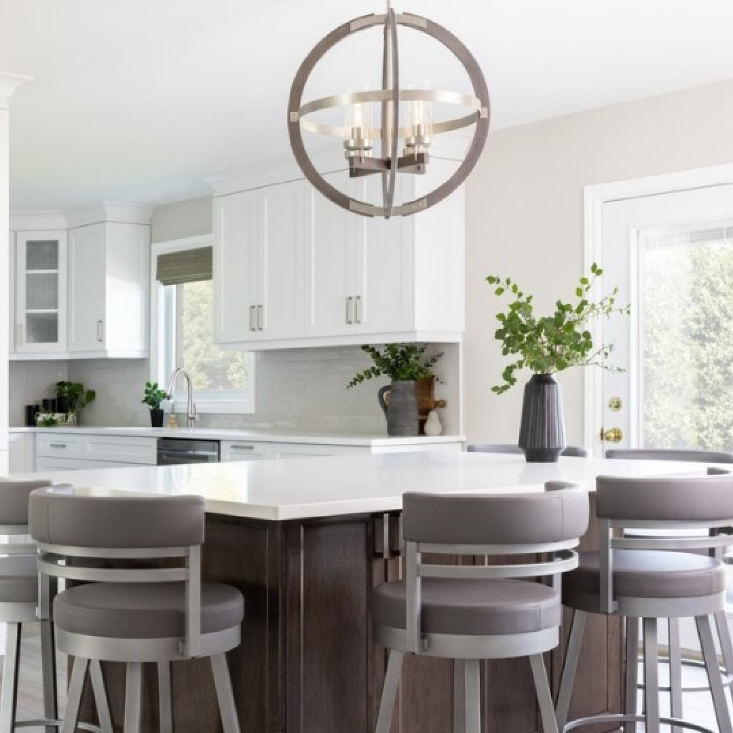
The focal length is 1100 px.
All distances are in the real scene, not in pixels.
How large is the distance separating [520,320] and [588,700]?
3.96 ft

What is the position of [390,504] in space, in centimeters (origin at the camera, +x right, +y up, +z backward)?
(5, -31, -250)

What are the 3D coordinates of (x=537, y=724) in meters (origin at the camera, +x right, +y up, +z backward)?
(0.48, -1.01, -3.11)

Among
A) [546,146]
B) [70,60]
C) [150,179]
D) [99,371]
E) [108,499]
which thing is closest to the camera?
[108,499]

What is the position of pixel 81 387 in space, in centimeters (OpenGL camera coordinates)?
(-213, -16, -821)

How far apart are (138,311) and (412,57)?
3920 millimetres

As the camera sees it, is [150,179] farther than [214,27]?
Yes

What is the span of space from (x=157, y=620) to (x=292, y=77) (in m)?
2.85

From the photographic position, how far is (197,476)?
303cm

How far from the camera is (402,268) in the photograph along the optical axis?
5.46 metres

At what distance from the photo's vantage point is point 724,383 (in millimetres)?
4676

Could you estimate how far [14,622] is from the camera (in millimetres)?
2809

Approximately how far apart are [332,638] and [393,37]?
149cm

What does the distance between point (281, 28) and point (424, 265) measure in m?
1.77

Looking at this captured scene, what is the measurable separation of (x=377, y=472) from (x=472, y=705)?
3.19 feet

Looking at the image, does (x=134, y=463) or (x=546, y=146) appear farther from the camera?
(x=134, y=463)

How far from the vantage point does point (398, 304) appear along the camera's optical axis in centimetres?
547

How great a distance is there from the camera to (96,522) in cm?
224

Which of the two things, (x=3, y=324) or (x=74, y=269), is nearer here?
(x=3, y=324)

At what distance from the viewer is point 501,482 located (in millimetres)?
2883

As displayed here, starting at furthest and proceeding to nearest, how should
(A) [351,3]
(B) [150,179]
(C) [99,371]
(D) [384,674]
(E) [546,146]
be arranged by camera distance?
(C) [99,371]
(B) [150,179]
(E) [546,146]
(A) [351,3]
(D) [384,674]

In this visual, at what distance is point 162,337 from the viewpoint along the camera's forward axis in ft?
25.2

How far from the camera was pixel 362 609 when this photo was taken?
2.68 meters
